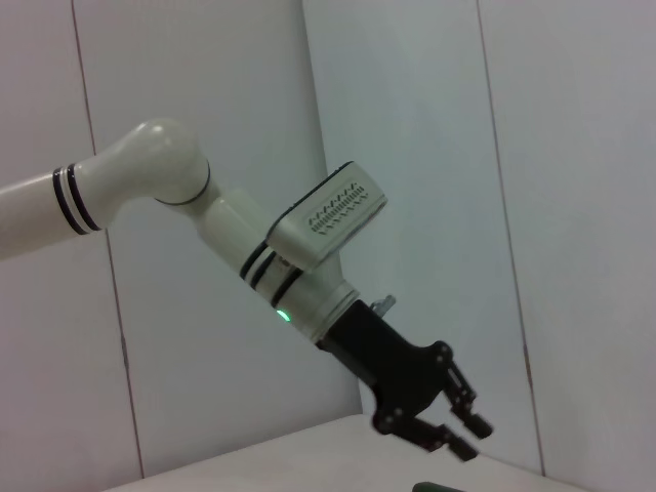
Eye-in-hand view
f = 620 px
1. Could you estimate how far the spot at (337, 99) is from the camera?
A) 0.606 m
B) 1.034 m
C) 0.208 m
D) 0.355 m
B) 1.034 m
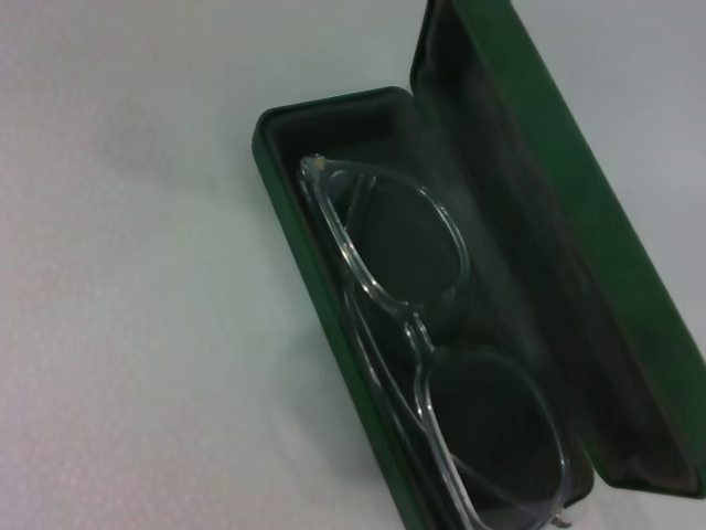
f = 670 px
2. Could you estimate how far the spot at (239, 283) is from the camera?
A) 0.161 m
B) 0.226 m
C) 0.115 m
B) 0.226 m
